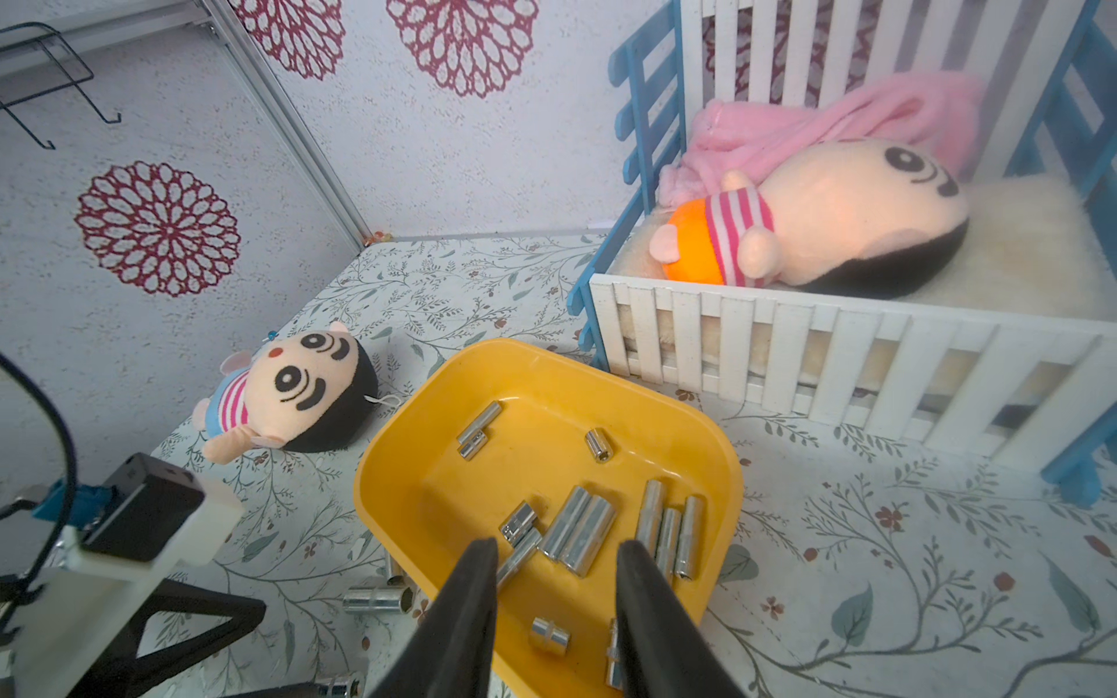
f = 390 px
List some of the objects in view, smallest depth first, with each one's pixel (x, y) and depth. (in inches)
plush doll: [859, 217]; 8.9 in
silver metal cylinder: [544, 634]; 9.2 in
white toy crib: [870, 365]; 9.2 in
silver metal cylinder: [687, 552]; 9.4 in
silver metal cylinder: [665, 556]; 9.6 in
pink blanket: [937, 113]; 10.0 in
silver metal cylinder: [588, 536]; 10.3 in
silver metal cylinder: [651, 511]; 10.3 in
silver metal cylinder: [559, 531]; 10.6 in
silver metal cylinder: [521, 553]; 10.7 in
silver metal cylinder: [378, 599]; 10.8 in
silver metal cylinder: [522, 519]; 11.1 in
silver metal cylinder: [395, 574]; 11.4 in
silver metal cylinder: [596, 440]; 12.1 in
plush doll: [308, 392]; 13.8 in
yellow plastic bin: [502, 424]; 14.1 in

